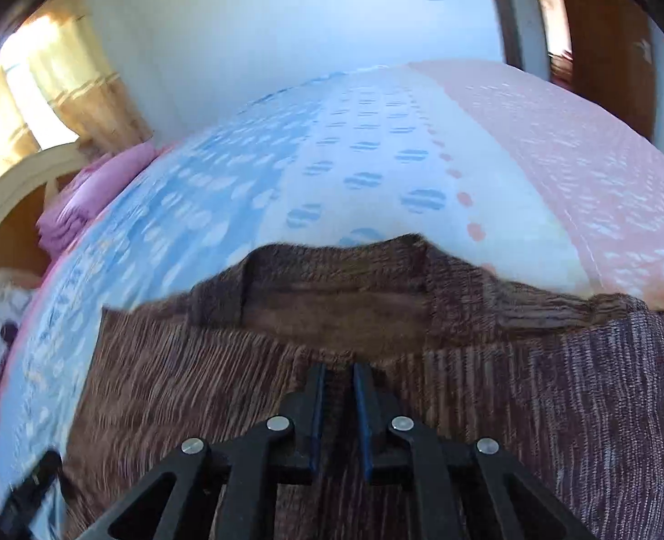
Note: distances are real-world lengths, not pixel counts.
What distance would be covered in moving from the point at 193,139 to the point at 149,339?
873 millimetres

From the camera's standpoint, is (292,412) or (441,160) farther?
(441,160)

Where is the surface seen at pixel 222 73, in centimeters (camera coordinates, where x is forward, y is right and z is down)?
(156.5, -80.4, -146.1)

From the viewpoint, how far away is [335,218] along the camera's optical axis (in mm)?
190

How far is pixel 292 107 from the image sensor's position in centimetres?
57.0

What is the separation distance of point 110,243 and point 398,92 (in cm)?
57.8

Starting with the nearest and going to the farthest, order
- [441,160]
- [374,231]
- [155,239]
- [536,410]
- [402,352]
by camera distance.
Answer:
[536,410] → [402,352] → [374,231] → [441,160] → [155,239]

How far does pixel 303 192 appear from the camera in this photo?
0.230 metres

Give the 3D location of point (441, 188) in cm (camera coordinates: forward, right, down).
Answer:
(18.4, 7.7, -6.0)

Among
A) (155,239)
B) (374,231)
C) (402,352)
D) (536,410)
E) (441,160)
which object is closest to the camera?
(536,410)

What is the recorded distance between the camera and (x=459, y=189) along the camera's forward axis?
178mm

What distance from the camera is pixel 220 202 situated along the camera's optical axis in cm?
28.3

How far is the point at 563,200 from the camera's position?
0.145 m

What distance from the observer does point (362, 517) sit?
0.072 metres

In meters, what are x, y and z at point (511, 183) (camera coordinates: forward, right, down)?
(0.170, 0.132, -0.068)

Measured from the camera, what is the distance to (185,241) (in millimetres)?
250

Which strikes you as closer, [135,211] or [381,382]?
[381,382]

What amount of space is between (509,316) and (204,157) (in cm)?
57.3

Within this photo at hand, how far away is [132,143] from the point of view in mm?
1250

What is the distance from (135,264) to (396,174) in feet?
1.022

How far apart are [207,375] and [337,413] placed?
0.072 metres

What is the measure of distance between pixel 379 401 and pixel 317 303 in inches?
2.64

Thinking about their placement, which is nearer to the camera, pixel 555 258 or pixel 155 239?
pixel 555 258
